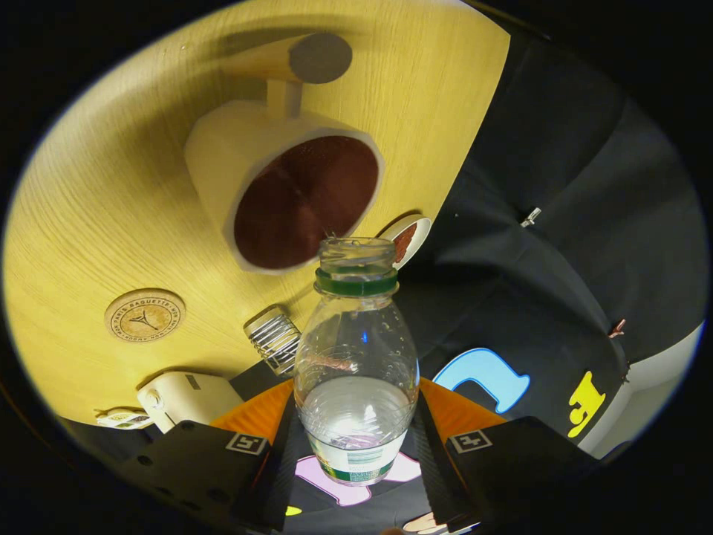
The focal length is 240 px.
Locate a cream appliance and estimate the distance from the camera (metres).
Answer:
(186, 398), 0.219 metres

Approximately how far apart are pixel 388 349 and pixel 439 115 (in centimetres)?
35.2

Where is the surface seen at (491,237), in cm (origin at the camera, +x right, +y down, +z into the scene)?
(50.6, -13.5, 81.2)

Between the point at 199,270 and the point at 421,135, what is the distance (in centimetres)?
33.5

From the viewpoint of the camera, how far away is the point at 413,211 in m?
0.474

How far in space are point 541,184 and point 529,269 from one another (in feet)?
1.217

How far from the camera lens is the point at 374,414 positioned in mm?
86

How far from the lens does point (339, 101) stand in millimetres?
162

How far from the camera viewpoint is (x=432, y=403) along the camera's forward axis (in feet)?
0.314

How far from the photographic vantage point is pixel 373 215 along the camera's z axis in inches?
15.02

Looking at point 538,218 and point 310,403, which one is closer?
point 310,403

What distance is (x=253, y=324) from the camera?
33.2cm

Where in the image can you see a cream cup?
(281,190)

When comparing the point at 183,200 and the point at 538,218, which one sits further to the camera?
the point at 538,218

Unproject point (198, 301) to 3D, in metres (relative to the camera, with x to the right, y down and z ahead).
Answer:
(-0.182, 0.042, 0.236)

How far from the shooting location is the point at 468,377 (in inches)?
21.44

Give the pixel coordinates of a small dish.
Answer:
[407, 237]

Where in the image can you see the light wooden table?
(100, 209)

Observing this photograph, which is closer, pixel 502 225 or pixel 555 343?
pixel 555 343

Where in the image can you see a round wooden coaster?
(144,316)

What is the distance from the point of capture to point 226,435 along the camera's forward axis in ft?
0.194

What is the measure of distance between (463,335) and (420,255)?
327 mm
